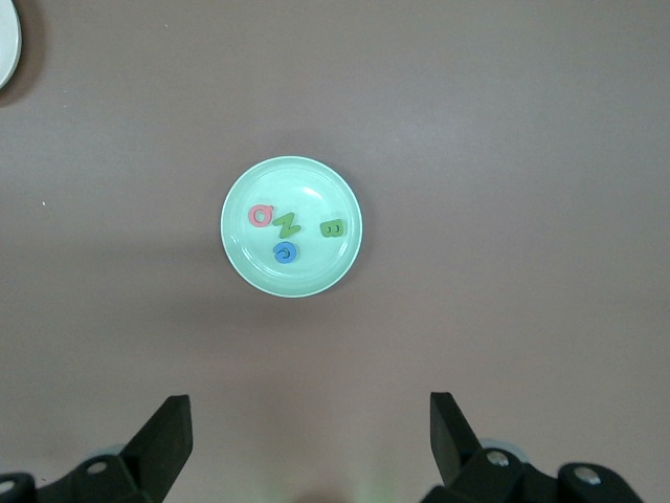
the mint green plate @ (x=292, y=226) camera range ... 586 mm.
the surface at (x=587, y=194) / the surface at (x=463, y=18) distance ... 300 mm.
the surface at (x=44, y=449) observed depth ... 660 mm.
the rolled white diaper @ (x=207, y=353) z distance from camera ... Can't see any rolled white diaper.
